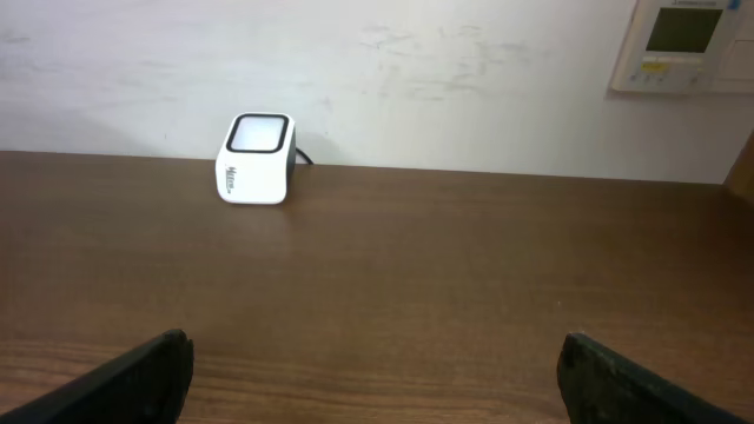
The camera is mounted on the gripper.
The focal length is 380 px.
How far to the left or right of where the gripper is pointing is the white scanner located at (255, 163)? Report lengths in mm. Tell me briefly.
=> My estimate is 152 millimeters left.
Range to the white scanner located at (255, 163)? Report lengths in mm. Tell me briefly.
=> Around 481 millimeters.
